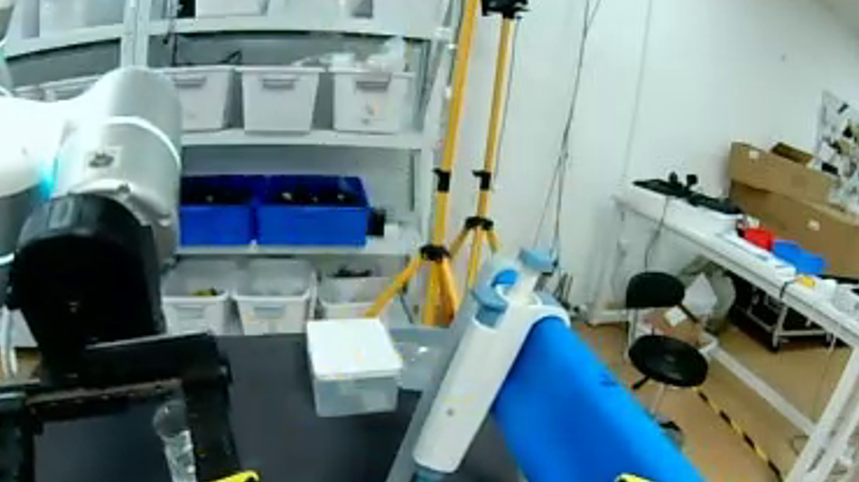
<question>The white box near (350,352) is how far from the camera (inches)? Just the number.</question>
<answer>23.2</answer>
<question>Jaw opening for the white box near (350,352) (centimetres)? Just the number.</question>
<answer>10.8</answer>
